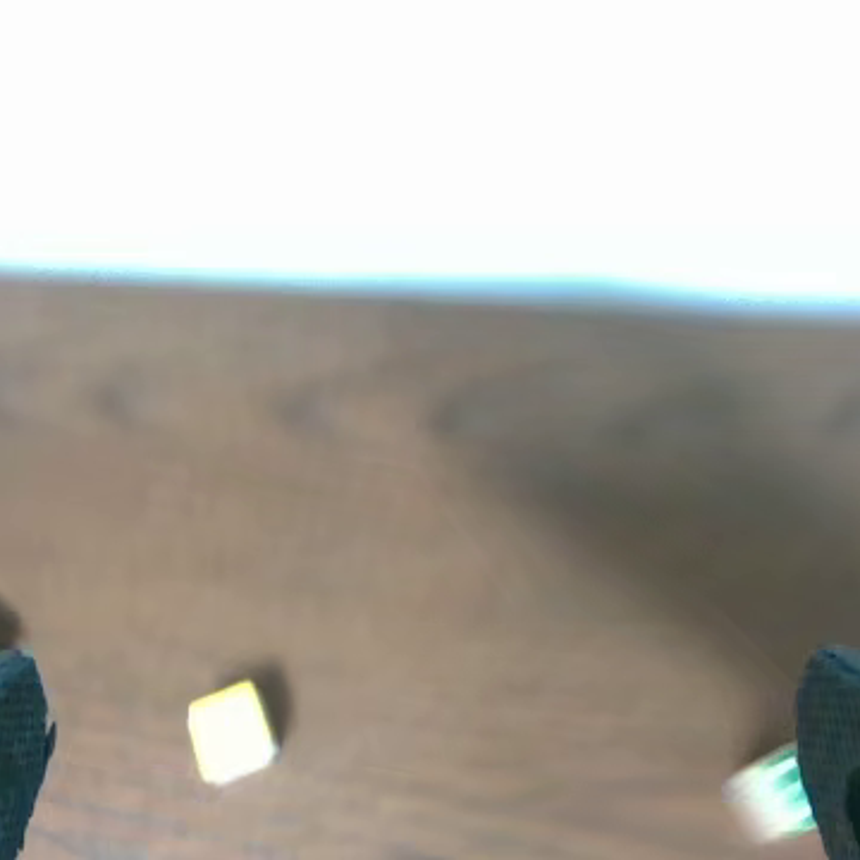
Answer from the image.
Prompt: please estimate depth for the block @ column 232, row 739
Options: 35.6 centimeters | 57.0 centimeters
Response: 35.6 centimeters

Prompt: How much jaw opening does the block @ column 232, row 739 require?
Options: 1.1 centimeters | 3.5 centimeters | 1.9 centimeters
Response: 3.5 centimeters

